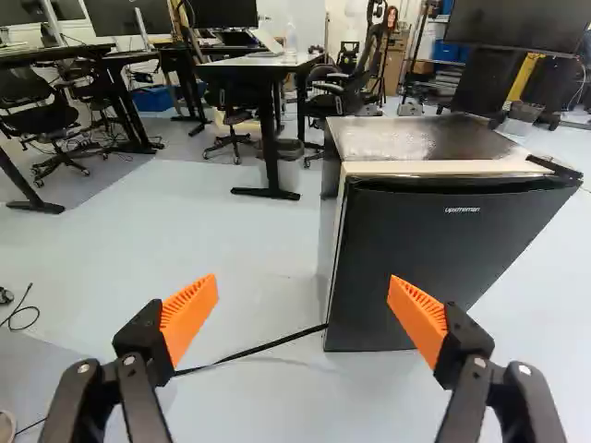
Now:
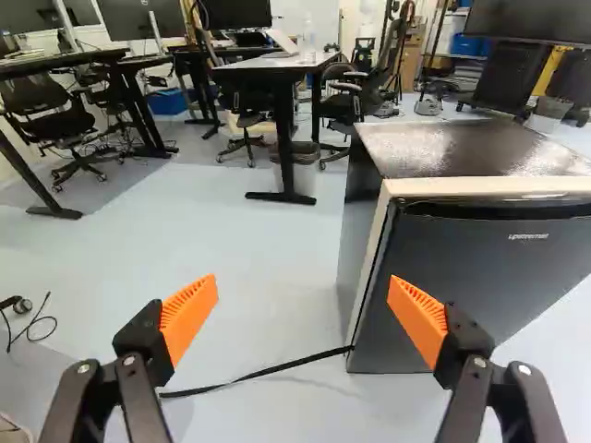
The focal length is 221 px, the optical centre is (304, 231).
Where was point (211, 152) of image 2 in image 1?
[197, 149]
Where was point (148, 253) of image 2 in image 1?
[132, 245]
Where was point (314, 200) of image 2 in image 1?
[298, 196]
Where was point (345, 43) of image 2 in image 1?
[332, 46]
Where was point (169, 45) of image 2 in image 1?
[155, 42]
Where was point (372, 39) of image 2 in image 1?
[357, 43]
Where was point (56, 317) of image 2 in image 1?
[39, 308]
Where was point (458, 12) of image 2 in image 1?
[438, 19]
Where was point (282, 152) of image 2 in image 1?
[266, 149]
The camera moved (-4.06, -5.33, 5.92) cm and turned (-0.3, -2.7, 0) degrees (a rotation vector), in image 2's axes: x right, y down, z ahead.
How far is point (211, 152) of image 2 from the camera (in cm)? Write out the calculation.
Same point in image 1: (197, 149)
Lens distortion: small
Corrected for the turn = (197, 149) rotated by (0.3, 2.7, 0) degrees = (209, 149)
Shift in y = 149 − 152 = -3 px, too small to triangulate
Estimated depth ≈ 255.6 cm
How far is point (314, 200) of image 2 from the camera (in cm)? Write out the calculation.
Same point in image 1: (298, 196)
Lens distortion: small
Corrected for the turn = (298, 196) rotated by (0.3, 2.7, 0) degrees = (308, 195)
Shift in x = 308 − 314 = -6 px, too small to triangulate
Estimated depth ≈ 165.7 cm
